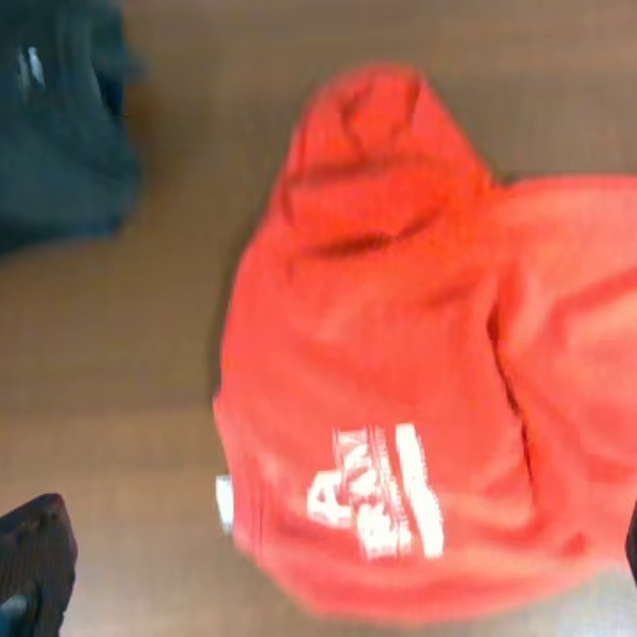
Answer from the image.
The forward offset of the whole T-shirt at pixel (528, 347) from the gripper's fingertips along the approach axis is 35 centimetres.
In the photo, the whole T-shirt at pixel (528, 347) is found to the right of the gripper.
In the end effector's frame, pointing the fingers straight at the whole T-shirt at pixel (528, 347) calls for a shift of 15 centimetres to the right and 16 centimetres down.
